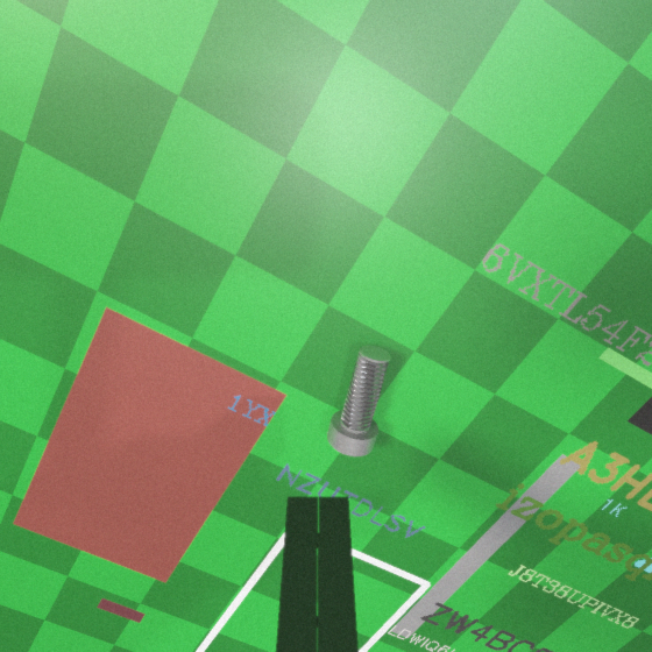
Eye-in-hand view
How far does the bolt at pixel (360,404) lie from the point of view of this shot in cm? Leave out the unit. 13.0
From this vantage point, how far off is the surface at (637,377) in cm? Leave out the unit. 13.6
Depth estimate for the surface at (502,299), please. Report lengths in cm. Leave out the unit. 12.8
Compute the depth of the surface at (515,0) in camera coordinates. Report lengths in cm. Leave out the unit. 10.1
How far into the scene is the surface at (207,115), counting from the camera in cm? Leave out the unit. 11.1
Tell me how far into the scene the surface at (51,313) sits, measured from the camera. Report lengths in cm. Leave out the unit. 13.2
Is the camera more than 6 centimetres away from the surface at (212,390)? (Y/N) Y
